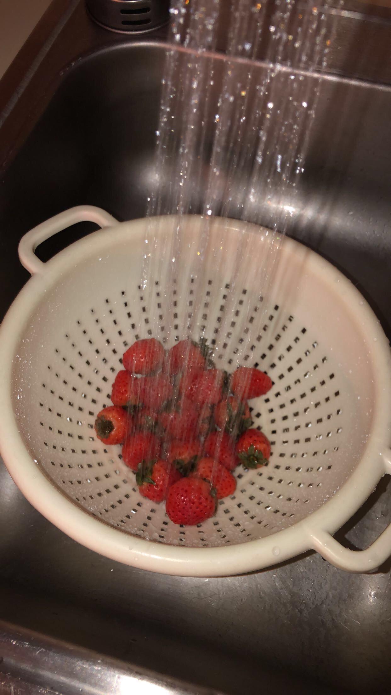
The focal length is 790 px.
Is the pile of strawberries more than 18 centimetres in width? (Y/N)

N

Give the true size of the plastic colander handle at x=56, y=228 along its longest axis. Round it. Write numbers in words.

Six centimetres

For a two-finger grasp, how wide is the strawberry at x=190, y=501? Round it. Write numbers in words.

Three centimetres

